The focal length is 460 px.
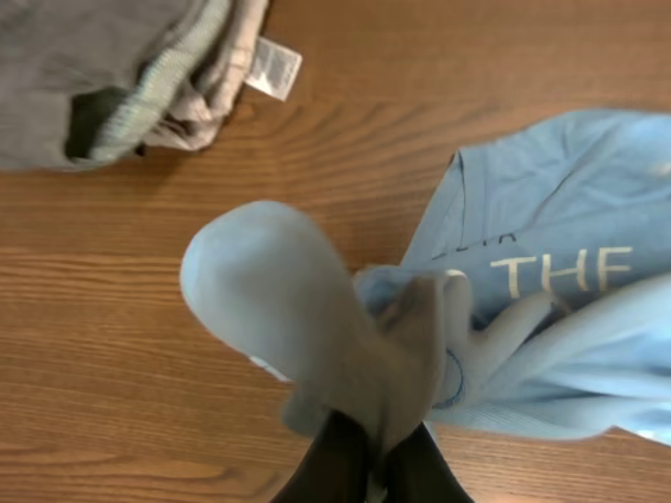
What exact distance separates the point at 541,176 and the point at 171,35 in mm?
266

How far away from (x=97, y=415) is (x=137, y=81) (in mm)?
267

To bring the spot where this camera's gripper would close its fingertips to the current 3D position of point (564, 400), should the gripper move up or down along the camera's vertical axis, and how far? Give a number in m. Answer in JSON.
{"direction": "down", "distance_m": 0.068}

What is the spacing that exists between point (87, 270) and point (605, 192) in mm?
406

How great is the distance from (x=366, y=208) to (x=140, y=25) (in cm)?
18.8

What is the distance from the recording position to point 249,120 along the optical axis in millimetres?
361

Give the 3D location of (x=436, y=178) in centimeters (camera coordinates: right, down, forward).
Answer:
(7.5, -5.4, 32.9)

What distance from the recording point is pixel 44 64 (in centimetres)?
29.1

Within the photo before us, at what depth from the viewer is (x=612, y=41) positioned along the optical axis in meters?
0.302

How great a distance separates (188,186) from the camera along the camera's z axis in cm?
37.2

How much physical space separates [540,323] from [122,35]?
0.333 m

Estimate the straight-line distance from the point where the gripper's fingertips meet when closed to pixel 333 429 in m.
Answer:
0.022

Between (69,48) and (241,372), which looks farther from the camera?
(241,372)

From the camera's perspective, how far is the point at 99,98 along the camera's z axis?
29.6 centimetres

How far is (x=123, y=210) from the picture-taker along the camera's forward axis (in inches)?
15.11

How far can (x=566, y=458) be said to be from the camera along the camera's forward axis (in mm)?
307

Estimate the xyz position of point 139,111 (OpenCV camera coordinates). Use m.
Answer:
(-0.124, -0.089, 0.300)

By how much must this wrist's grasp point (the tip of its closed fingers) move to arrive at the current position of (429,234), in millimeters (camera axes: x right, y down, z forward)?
(61, -47, 234)

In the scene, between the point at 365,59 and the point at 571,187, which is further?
the point at 365,59

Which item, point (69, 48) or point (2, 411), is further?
point (2, 411)

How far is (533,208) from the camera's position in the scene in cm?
31.3

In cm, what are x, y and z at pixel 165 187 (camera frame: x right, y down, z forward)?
(-13.5, -5.1, 37.6)

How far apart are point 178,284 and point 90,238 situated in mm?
86

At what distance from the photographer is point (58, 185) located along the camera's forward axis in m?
0.397

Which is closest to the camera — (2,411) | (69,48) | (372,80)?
(69,48)

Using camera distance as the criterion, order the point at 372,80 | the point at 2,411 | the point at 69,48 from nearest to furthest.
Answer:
the point at 69,48
the point at 372,80
the point at 2,411

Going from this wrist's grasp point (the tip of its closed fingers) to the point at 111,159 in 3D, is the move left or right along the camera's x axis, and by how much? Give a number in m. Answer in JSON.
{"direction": "left", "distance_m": 0.142}
